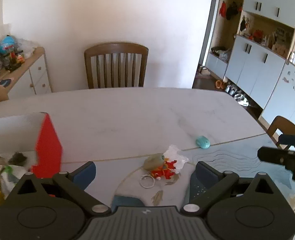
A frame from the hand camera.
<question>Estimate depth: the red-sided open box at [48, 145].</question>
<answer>0.234 meters</answer>
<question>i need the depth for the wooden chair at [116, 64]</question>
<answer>1.060 meters</answer>
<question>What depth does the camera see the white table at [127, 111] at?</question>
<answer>0.443 meters</answer>
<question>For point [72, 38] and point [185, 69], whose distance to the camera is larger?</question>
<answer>point [185, 69]</answer>
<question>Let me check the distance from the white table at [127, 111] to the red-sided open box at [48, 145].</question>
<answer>0.250 meters</answer>
